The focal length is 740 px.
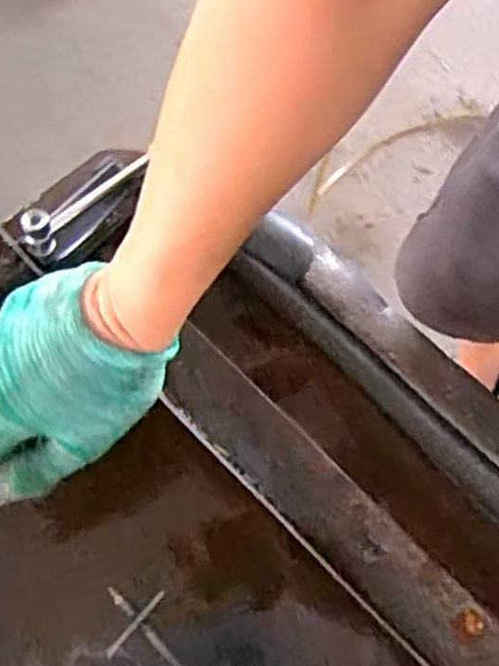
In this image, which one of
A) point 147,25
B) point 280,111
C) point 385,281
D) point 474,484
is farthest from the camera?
point 147,25

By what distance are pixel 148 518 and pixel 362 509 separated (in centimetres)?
28.6

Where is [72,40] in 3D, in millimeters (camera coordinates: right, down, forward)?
(-376, -616, 1508)

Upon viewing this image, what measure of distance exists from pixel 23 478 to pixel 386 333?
0.24 m

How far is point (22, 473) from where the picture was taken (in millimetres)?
420

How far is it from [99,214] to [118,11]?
120.9 centimetres

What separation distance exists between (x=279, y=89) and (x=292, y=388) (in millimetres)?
380

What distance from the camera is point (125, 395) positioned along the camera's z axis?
41.3cm

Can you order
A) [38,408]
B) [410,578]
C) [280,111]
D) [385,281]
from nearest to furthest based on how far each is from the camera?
1. [280,111]
2. [38,408]
3. [410,578]
4. [385,281]

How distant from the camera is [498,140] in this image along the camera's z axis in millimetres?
561

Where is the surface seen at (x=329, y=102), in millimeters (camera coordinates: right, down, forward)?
(35, -99, 309)

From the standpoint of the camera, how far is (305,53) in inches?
11.22

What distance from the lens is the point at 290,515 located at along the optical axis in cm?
46.5

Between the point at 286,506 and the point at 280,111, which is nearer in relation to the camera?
the point at 280,111

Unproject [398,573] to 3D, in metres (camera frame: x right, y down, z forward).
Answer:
(0.087, 0.138, 0.455)

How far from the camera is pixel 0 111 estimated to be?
1.56 metres

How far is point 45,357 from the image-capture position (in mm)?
399

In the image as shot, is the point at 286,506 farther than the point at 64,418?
Yes

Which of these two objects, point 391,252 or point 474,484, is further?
point 391,252

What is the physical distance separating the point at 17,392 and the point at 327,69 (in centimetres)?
22.8

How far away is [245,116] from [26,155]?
150.8 centimetres

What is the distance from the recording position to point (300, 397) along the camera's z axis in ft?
2.13

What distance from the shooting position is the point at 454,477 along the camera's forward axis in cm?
56.2
